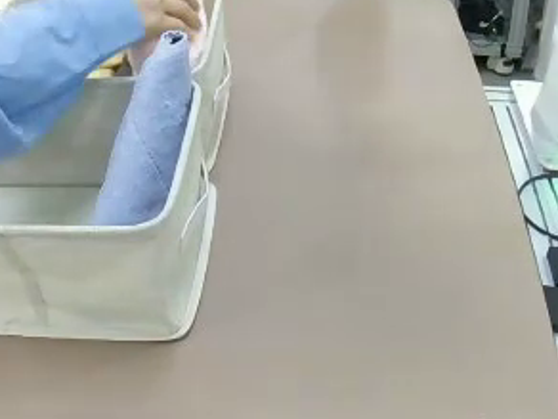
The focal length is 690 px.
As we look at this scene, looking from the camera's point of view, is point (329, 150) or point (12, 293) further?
point (329, 150)

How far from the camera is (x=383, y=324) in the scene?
61.6 centimetres

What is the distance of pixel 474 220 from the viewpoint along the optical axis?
2.339 feet

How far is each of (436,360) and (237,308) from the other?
18.6 centimetres

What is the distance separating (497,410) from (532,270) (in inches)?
6.71

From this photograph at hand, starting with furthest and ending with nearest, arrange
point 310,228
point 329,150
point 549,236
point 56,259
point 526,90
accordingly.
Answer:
point 526,90 > point 549,236 > point 329,150 > point 310,228 > point 56,259

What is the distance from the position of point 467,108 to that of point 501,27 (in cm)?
210.3

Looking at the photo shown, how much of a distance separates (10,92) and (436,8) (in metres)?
0.79

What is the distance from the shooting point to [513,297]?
637mm

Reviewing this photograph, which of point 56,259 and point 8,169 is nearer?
point 56,259

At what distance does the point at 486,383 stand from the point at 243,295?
0.774 feet

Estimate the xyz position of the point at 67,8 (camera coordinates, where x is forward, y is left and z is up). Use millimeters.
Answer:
(520, 165, 163)

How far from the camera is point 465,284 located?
0.65 meters

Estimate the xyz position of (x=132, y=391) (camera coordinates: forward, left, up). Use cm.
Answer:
(56.3, 12.3, -15.4)

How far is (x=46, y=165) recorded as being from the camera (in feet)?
2.44

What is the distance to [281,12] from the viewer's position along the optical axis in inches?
42.12

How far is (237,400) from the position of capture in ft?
1.83

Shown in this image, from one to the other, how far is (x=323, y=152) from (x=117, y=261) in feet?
1.12

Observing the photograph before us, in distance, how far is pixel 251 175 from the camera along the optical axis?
771 mm

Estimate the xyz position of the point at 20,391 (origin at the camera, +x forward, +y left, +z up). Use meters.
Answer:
(0.560, 0.225, -0.158)

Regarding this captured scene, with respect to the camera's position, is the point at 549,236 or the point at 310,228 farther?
the point at 549,236

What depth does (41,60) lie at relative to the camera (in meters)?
0.50

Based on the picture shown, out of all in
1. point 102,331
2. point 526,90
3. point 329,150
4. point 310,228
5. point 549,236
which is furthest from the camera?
point 526,90
